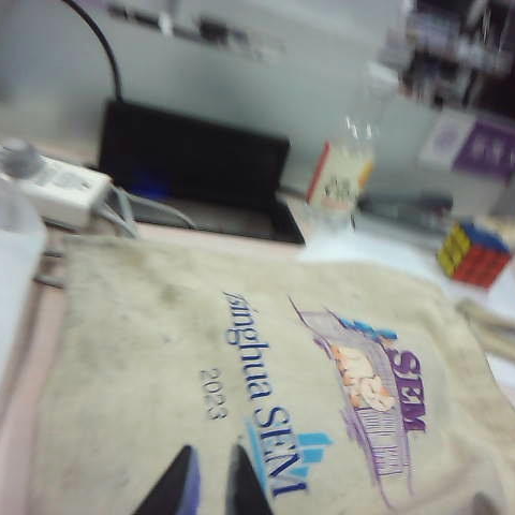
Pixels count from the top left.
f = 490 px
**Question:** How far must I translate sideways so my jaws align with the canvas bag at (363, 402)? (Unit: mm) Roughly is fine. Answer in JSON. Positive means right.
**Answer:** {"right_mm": 79}

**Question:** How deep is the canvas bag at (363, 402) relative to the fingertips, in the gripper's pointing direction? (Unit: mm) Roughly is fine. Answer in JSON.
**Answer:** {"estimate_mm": 188}

